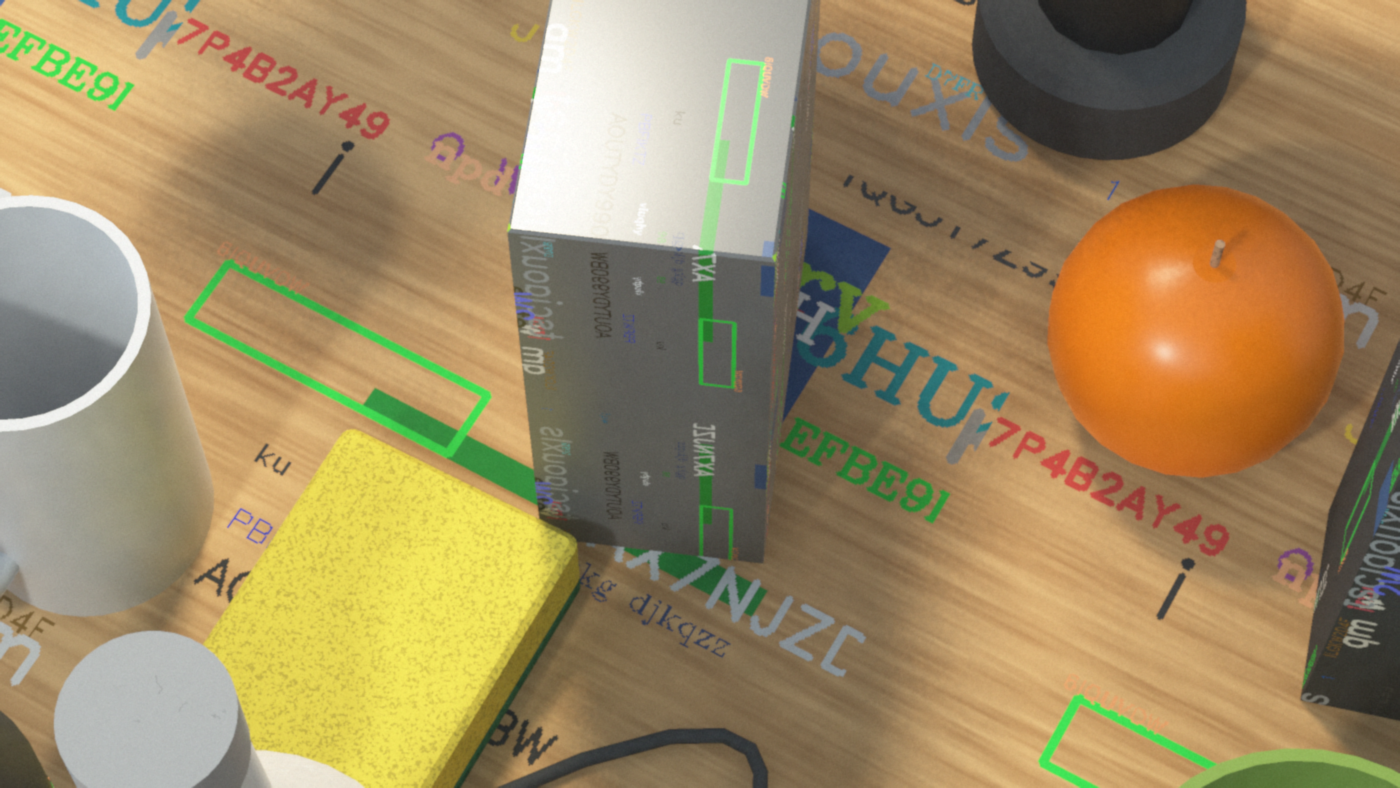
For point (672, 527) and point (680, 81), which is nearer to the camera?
point (680, 81)

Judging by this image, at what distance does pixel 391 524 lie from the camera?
827mm

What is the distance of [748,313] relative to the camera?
28.75 inches

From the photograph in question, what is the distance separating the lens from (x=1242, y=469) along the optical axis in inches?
33.12

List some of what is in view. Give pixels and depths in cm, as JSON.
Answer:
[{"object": "box", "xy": [663, 265], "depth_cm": 71.5}]

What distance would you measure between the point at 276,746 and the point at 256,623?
3.5 centimetres

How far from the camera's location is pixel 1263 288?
2.666 feet

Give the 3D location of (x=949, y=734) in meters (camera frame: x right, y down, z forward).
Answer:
(0.066, 0.090, 0.832)

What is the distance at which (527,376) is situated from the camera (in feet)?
2.54

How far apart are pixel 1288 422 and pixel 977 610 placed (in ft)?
0.32

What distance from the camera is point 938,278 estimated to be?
2.939ft

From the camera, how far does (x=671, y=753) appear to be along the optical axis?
0.83 metres

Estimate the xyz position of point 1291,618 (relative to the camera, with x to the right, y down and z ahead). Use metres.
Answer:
(0.160, 0.061, 0.847)

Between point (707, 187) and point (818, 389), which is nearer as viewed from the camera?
point (707, 187)

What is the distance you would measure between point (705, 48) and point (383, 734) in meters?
0.20

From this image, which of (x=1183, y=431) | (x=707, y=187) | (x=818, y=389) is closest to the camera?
(x=707, y=187)

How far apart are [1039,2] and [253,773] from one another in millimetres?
437

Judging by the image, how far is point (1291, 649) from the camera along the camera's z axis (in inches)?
33.18
